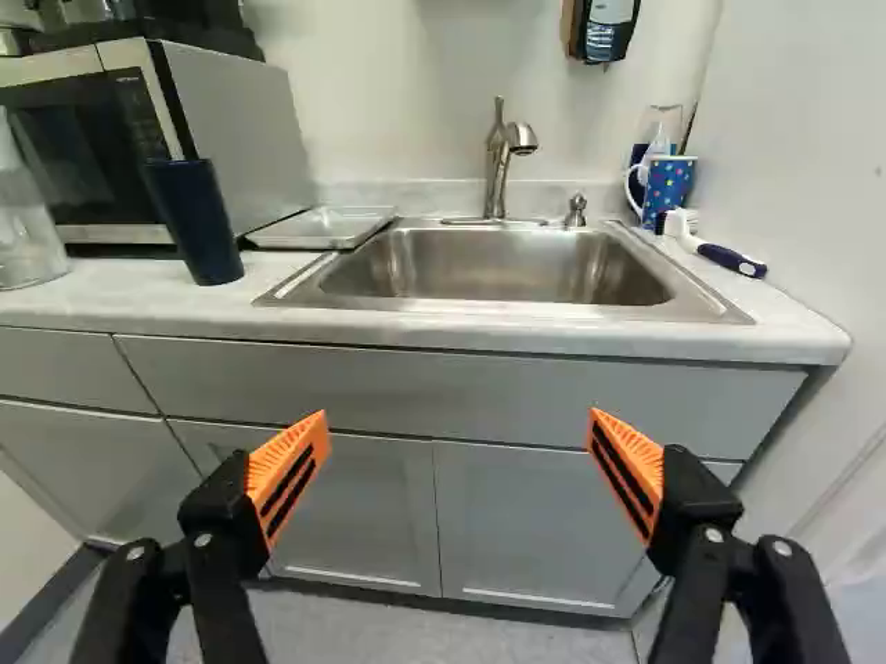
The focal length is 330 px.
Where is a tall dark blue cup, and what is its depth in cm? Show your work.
Location: (195, 224)
Opposite edges: (175, 161), (213, 285)
Span in the image = √((213 − 175)² + (285 − 161)²) = 130 px
Actual span ≈ 15.8 cm
Distance from the camera = focal length × actual span / span in the image = 330 × 15.8 / 130 = 40.1 cm
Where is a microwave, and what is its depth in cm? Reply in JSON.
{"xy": [208, 126], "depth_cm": 49.7}
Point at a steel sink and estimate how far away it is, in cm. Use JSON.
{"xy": [492, 264], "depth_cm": 74.7}
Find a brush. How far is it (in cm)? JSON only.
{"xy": [730, 259], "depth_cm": 47.8}
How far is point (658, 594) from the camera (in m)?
0.633
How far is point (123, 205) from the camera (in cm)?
52.1
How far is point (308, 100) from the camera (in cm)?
75.4
